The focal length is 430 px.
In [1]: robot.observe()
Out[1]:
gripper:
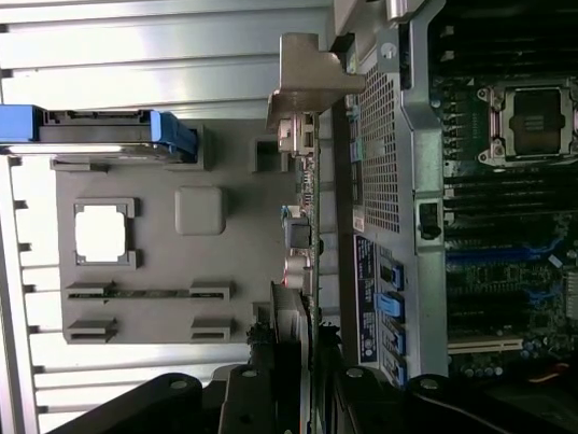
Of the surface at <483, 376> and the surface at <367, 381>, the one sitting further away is the surface at <483, 376>.
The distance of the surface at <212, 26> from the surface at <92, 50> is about 11.2 cm.
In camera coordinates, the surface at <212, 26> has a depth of 37.9 cm.
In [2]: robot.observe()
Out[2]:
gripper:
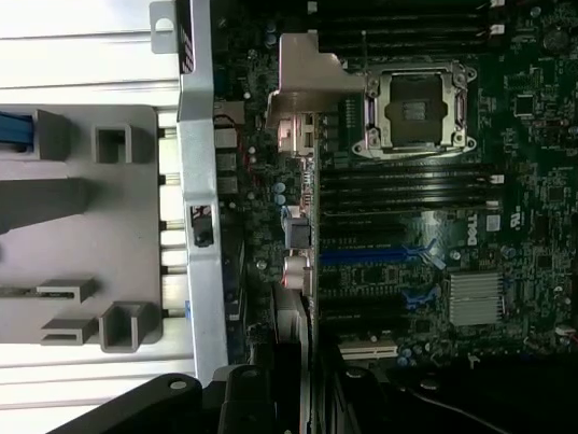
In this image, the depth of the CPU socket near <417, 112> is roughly 34.5 cm.
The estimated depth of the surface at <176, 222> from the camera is 36.7 cm.
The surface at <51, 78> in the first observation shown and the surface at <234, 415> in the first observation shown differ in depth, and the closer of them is the surface at <234, 415> in the first observation shown.
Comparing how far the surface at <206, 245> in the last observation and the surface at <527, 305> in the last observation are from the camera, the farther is the surface at <527, 305> in the last observation.
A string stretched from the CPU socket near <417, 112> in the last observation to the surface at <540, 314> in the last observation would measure 20.7 cm.
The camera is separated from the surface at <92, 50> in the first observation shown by 37.5 cm.
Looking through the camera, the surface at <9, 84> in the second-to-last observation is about 37.4 cm away.
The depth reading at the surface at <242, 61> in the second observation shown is 33.6 cm.
